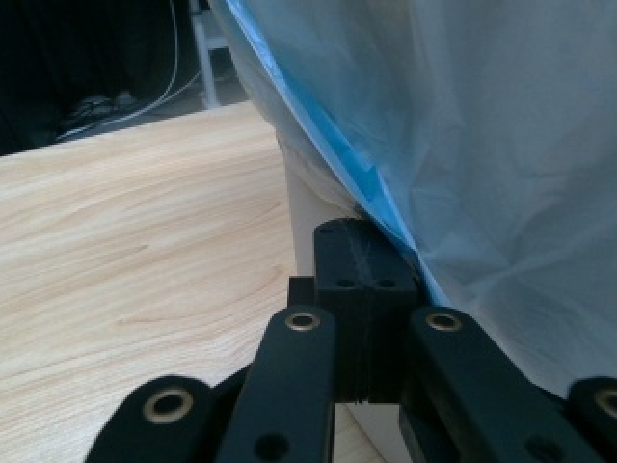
* **point (155, 226) to point (139, 375) depth separation:** 0.083 m
* **point (80, 108) z-depth:** 1.811 m
* **farther-by point (214, 211) vs point (220, 363):** 0.091 m
* **lens-to-point (139, 62) distance:** 1.782 m
* **point (240, 249) distance from viewpoint:** 0.276 m
